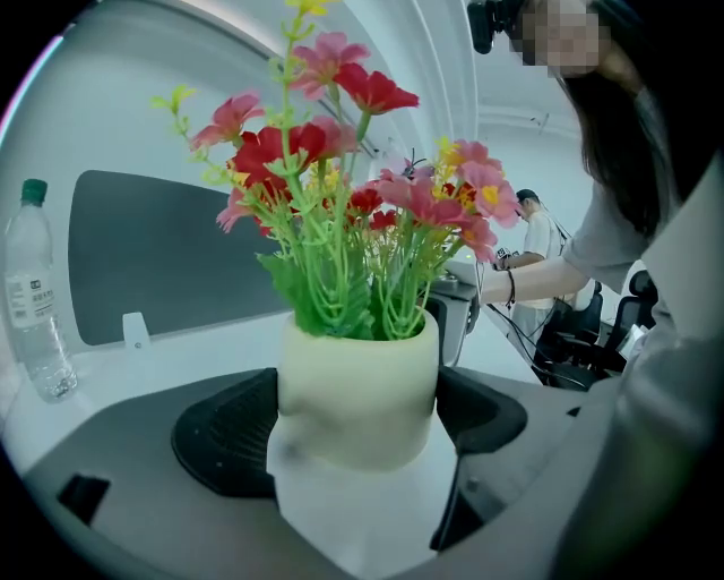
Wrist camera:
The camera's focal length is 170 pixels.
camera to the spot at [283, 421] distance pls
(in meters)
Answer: The image puts the spot at [283, 421] at a depth of 0.063 meters.
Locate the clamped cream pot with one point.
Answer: [356, 384]
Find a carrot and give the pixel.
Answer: I can't see the carrot here.
